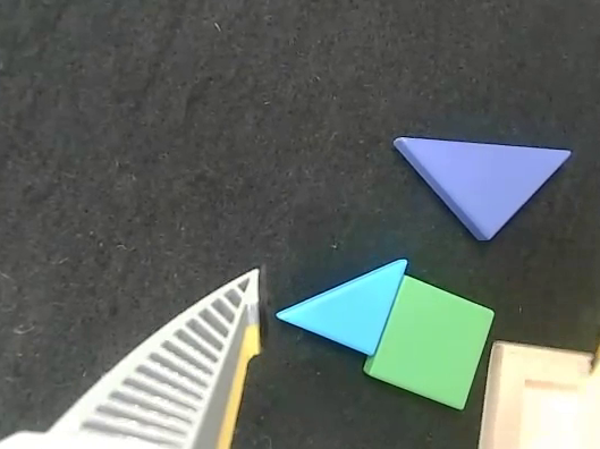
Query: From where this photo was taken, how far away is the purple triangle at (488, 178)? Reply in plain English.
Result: The z-distance from the camera to the purple triangle at (488, 178) is 0.179 meters.
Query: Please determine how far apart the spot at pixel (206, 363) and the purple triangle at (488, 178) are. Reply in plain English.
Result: The direct distance between the spot at pixel (206, 363) and the purple triangle at (488, 178) works out to 0.124 meters.
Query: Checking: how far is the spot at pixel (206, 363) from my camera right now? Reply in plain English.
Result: Along the camera's viewing axis, the spot at pixel (206, 363) is 0.096 meters out.
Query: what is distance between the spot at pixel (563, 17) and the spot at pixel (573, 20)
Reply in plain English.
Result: Between the spot at pixel (563, 17) and the spot at pixel (573, 20), the distance is 0.004 meters.
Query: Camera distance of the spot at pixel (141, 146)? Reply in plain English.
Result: Along the camera's viewing axis, the spot at pixel (141, 146) is 0.167 meters out.
